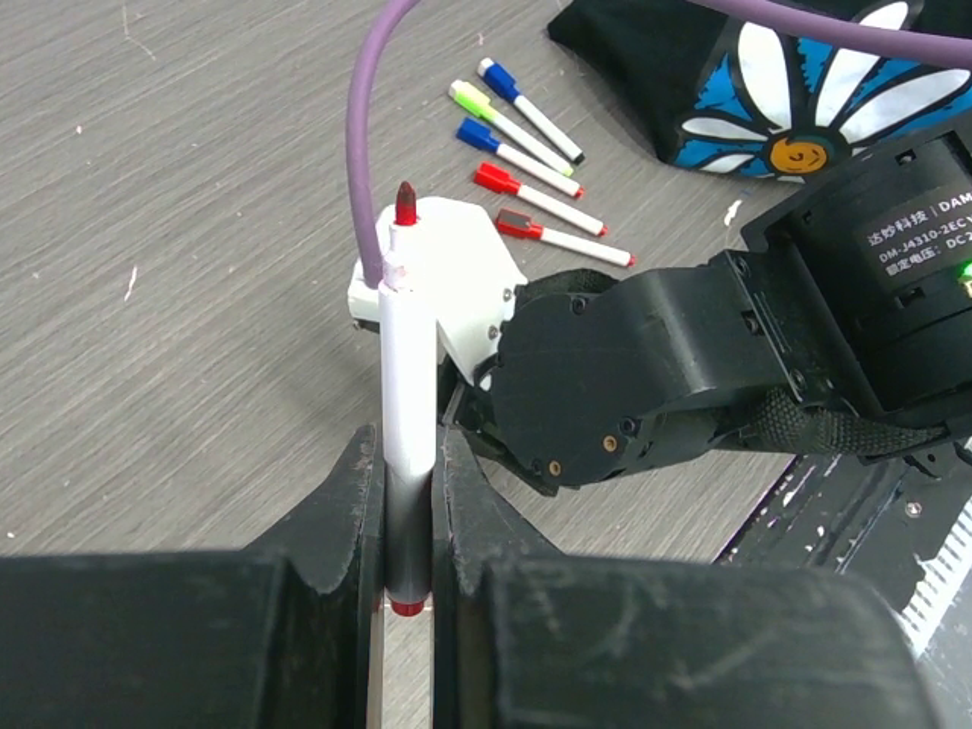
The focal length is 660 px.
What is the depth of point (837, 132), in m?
0.462
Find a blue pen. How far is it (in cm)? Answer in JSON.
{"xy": [495, 76], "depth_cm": 50.8}
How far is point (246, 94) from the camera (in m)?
0.474
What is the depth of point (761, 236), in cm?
21.1
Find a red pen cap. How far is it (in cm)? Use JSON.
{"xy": [495, 181], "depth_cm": 47.4}
